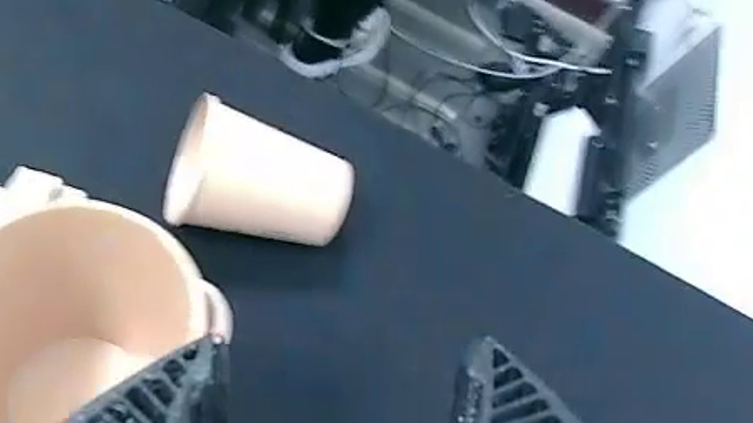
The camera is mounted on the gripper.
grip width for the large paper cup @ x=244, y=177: 0.060 metres
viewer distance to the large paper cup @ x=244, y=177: 0.405 metres
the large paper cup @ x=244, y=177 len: 0.102 metres
